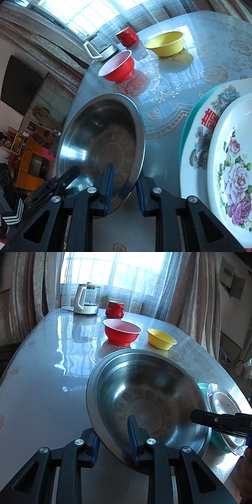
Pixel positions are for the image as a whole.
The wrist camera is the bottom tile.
Which is nearest the camera out of the yellow bowl at <160, 341> and the white kettle at <87, 299>?
=> The yellow bowl.
Tell me how far into the scene the red mug at <114, 308> sits, measured from the camera. Round it.
=> About 51 cm.
quick q: the surface at <98, 372> under 5 cm from the cam?
=> Nope.
